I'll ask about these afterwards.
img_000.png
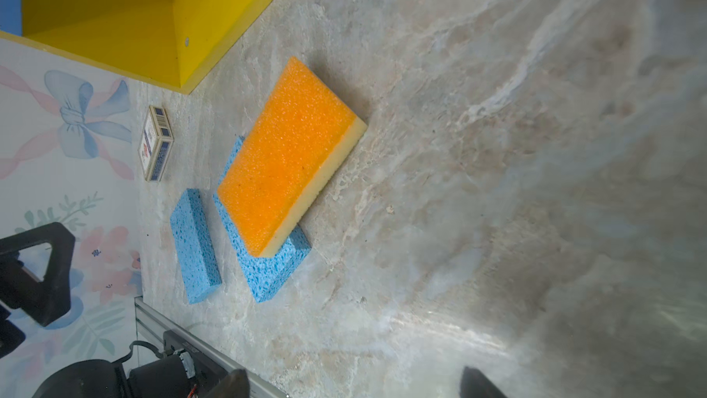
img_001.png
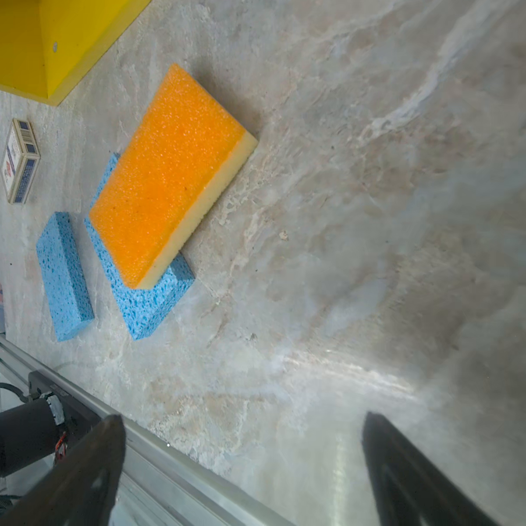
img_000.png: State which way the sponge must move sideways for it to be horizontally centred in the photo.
right

